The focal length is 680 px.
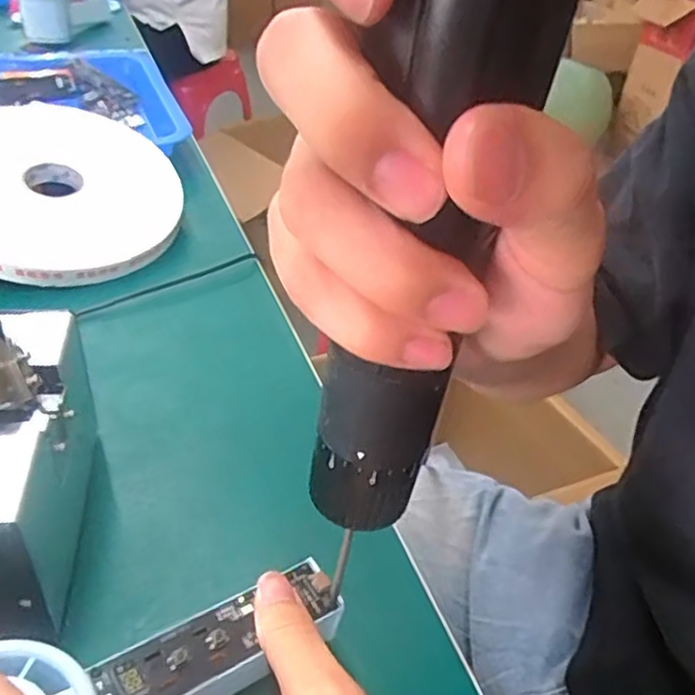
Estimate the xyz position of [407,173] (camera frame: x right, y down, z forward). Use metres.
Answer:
(0.011, -0.033, 0.130)

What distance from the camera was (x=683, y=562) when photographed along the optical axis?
1.101ft

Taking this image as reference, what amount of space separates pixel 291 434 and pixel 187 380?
0.252ft

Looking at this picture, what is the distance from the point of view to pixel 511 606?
475 millimetres

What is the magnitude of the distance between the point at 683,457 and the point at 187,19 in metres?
1.736

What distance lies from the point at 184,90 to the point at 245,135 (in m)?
0.236

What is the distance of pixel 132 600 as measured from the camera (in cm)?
29.0

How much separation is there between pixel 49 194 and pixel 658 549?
474 millimetres

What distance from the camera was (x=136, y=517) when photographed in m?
0.322

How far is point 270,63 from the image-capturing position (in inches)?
5.36

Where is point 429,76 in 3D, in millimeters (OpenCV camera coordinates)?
(16, -52, 135)

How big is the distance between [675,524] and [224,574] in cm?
22.8

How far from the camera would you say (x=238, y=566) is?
30.7 centimetres

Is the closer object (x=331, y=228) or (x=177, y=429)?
(x=331, y=228)

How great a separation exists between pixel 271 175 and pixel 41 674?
1509 mm

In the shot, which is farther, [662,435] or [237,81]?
[237,81]

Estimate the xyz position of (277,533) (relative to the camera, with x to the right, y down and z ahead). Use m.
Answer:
(-0.033, 0.088, 0.317)

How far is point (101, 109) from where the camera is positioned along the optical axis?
718 millimetres

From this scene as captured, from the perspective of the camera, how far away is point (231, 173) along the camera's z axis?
1.569 metres

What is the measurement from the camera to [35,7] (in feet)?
2.848

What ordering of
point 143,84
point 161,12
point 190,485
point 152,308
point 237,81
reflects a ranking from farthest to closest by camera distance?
point 237,81
point 161,12
point 143,84
point 152,308
point 190,485

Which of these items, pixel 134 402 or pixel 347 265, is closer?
pixel 347 265

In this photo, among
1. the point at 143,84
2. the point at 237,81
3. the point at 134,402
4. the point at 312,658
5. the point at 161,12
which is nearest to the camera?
the point at 312,658
